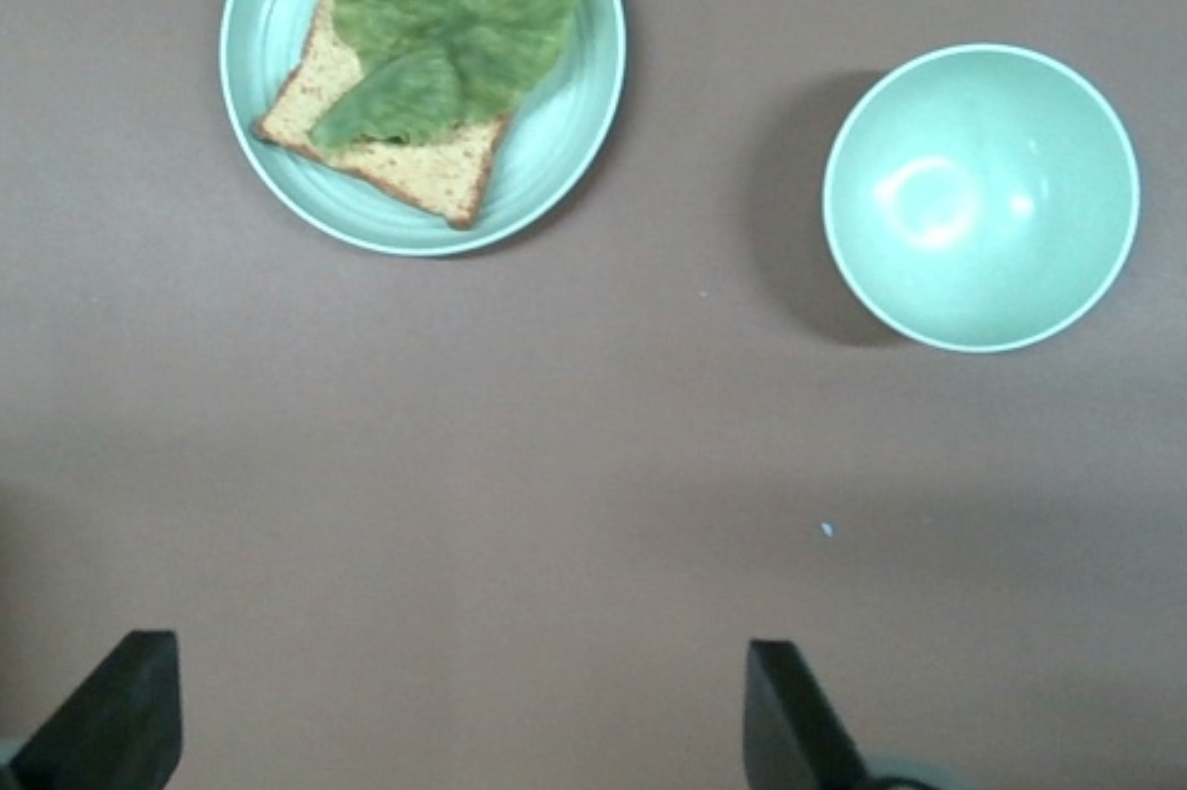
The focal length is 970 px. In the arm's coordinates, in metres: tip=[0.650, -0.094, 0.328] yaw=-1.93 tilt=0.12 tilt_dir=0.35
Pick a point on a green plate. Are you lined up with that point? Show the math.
Green plate: at (281, 6)
Going straight down, the gripper lands at: (555, 449)
Gap right in the picture: about -0.131 m
Gap up in the picture: about 0.227 m
Picture right, in the arm's axes = (cos(yaw), sin(yaw)) = (cos(-1.93), sin(-1.93)) = (-0.352, -0.936)
Picture up, in the arm's axes = (-sin(yaw), cos(yaw)) = (0.936, -0.352)
Move = gap right * picture right + gap up * picture up = -0.131 * (-0.352, -0.936) + 0.227 * (0.936, -0.352) = (0.259, 0.043) m
New position = tip + move = (0.650, -0.094) + (0.259, 0.043) = (0.909, -0.051) m
Distance to move = sqrt(0.259^2 + 0.043^2) = 0.263 m
Lined up (within 0.02 m)? 0.263 >= 0.02, so no
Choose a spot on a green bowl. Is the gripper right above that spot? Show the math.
Green bowl: at (984, 192)
Going straight down, the gripper lands at: (555, 449)
Gap right in the picture: about 0.209 m
Gap up in the picture: about 0.122 m
Picture right, in the arm's axes = (cos(yaw), sin(yaw)) = (cos(-1.93), sin(-1.93)) = (-0.352, -0.936)
Picture up, in the arm's axes = (-sin(yaw), cos(yaw)) = (0.936, -0.352)
Move = gap right * picture right + gap up * picture up = 0.209 * (-0.352, -0.936) + 0.122 * (0.936, -0.352) = (0.041, -0.239) m
New position = tip + move = (0.650, -0.094) + (0.041, -0.239) = (0.691, -0.333) m
Distance to move = sqrt(0.041^2 + (-0.239)^2) = 0.242 m
Lined up (within 0.02 m)? 0.242 >= 0.02, so no
